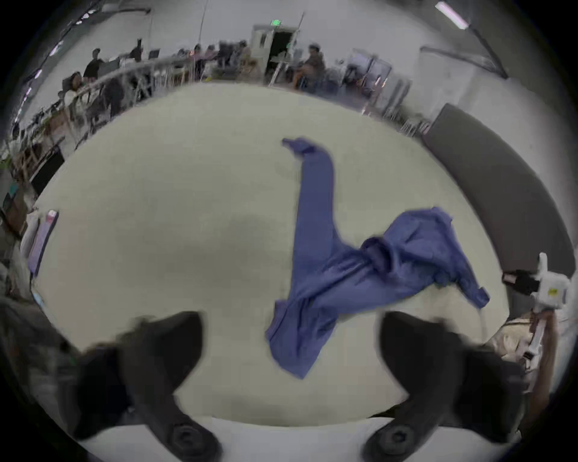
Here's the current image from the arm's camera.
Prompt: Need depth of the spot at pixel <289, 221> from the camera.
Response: 0.26 meters

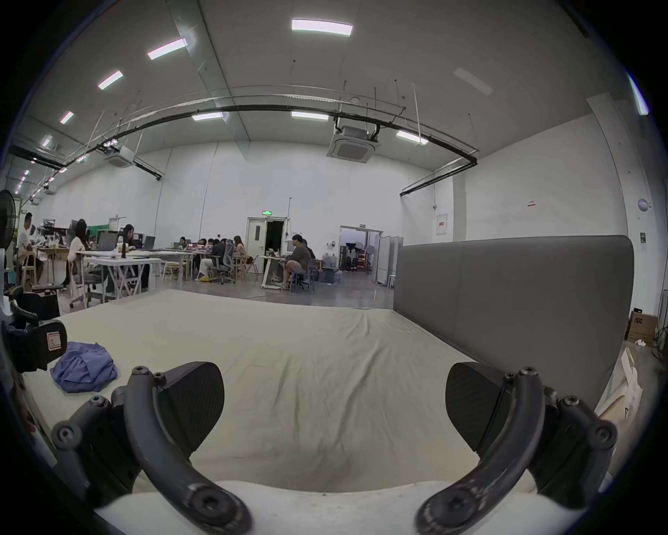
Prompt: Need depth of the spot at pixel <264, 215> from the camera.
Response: 6.85 meters

